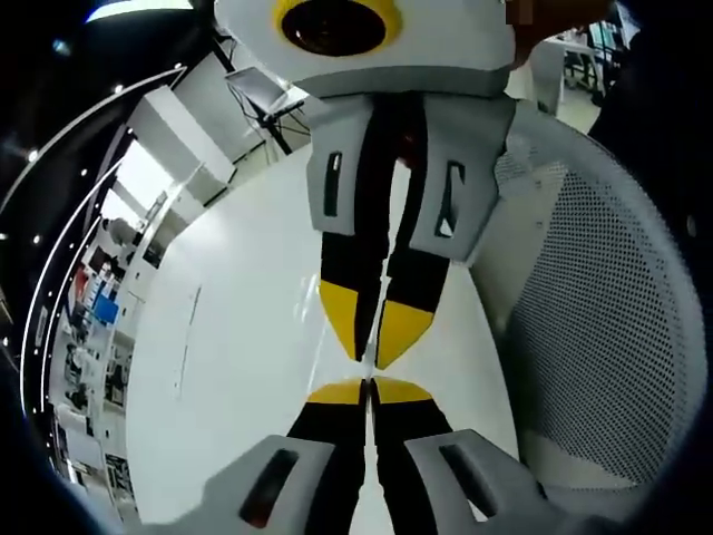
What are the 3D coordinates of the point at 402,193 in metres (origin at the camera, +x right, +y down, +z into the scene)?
(0.063, -0.120, 0.363)

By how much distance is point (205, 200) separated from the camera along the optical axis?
3.518m

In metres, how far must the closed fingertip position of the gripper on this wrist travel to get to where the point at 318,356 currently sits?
0.167

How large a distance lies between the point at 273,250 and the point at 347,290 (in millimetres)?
364

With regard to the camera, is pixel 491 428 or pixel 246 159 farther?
pixel 246 159

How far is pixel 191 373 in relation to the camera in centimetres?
35.1

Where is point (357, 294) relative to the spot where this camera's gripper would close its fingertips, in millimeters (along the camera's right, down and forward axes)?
(0, -39, -19)

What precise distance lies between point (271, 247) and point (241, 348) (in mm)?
199

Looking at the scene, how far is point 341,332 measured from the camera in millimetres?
117

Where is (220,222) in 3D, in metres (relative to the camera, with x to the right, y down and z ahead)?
(-0.467, -0.150, 0.658)

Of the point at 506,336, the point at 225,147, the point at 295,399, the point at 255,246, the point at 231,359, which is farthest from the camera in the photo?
the point at 225,147

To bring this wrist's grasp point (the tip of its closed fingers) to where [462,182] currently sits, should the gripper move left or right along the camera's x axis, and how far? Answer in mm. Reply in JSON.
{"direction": "right", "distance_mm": 38}

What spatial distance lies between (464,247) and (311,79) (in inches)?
3.30

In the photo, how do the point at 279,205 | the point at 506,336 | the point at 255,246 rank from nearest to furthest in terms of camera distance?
the point at 506,336 → the point at 255,246 → the point at 279,205

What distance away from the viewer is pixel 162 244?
235.0 centimetres

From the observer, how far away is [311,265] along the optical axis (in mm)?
360

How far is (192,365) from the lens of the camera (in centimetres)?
36.3

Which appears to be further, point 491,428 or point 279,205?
point 279,205

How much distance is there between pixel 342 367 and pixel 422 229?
0.214 meters

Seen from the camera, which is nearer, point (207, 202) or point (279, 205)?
point (279, 205)

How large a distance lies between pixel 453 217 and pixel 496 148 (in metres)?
0.031

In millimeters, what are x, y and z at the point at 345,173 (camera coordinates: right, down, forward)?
(-7, -39, 91)

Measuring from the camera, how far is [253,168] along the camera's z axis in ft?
11.050

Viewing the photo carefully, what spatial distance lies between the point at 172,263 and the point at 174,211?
7.400 ft

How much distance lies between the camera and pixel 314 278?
13.52 inches

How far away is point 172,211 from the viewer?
7.125 feet

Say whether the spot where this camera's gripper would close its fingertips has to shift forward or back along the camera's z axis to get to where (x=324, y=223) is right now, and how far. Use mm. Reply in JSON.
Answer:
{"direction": "back", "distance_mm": 22}
